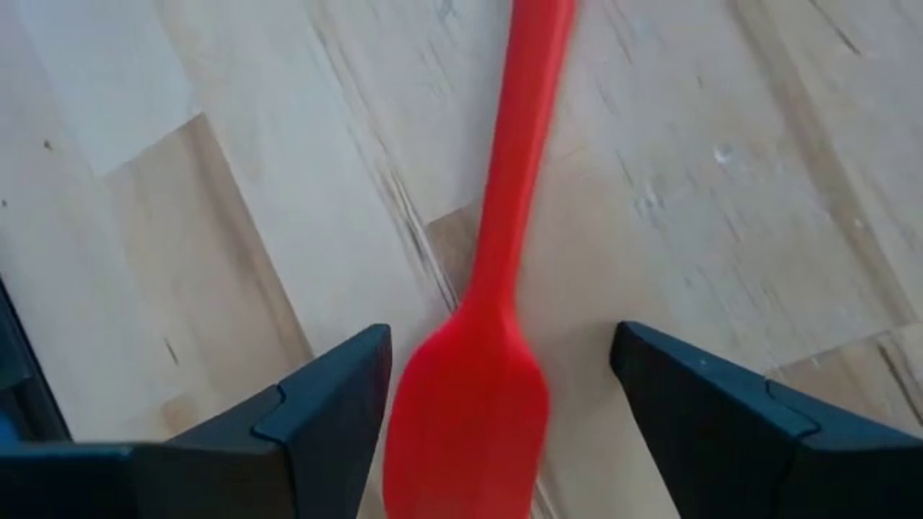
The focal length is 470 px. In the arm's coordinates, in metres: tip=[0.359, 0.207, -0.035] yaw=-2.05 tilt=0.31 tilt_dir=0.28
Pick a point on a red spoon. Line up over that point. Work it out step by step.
Red spoon: pixel (483, 359)
Spot straight below the gripper: (516, 339)
Gap right in the image ≈ -0.006 m
Gap up in the image ≈ -0.003 m
Image right, in the arm's axes = (cos(yaw), sin(yaw)) = (cos(-2.05), sin(-2.05)) = (-0.461, -0.887)
Image up, in the arm's axes = (-sin(yaw), cos(yaw)) = (0.887, -0.461)
Move = gap right × image right + gap up × image up = -0.006 × (-0.461, -0.887) + (-0.003) × (0.887, -0.461) = (0.000, 0.007) m
Target = tip + move = (0.359, 0.207) + (0.000, 0.007) = (0.359, 0.214) m
Distance to move = √(0.000² + 0.007²) = 0.007 m
Lined up already (within 0.02 m)? 0.007 < 0.02, so yes
